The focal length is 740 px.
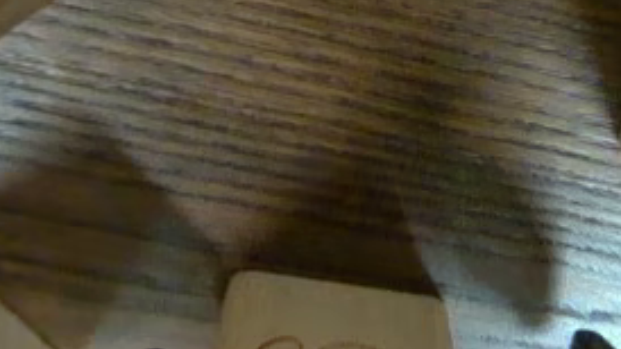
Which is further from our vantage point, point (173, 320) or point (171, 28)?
point (173, 320)

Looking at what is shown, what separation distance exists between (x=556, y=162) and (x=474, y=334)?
0.094 ft

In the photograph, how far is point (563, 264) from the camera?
0.321 feet

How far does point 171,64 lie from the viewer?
0.088m

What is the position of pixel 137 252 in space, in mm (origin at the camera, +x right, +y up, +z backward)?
(-23, -10, -101)

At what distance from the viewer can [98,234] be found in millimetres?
100

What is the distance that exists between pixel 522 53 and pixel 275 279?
0.043 m

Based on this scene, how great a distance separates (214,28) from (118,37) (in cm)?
1.1

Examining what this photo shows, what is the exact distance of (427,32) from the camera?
84 millimetres

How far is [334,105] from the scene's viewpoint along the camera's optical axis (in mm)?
89

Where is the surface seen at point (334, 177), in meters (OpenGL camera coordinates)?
(0.003, 0.000, -0.094)

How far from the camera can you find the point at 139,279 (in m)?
0.103

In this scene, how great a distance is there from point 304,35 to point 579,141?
36 mm

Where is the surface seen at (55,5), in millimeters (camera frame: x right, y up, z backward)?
(-29, 20, -86)

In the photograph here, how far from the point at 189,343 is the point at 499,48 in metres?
0.060

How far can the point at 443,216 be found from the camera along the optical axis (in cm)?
9.5

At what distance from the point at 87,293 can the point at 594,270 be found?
0.228ft

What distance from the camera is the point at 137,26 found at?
86 millimetres

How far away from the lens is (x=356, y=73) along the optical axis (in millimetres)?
87

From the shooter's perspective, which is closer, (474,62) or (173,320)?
(474,62)
